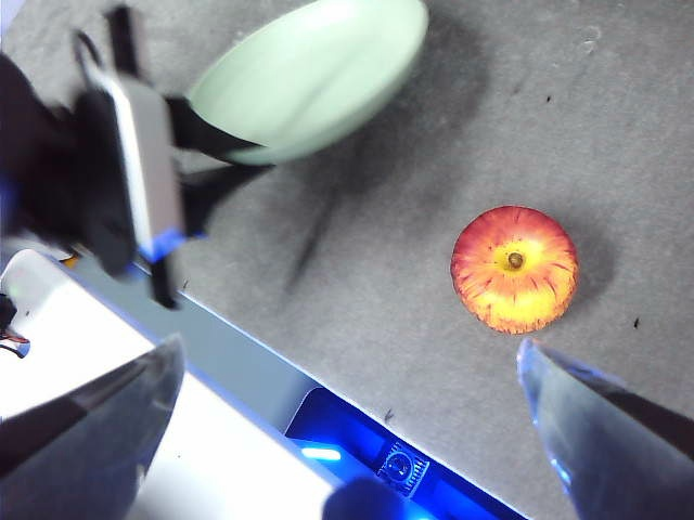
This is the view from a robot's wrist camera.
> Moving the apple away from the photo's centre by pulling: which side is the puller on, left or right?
Right
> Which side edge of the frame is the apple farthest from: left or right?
Left
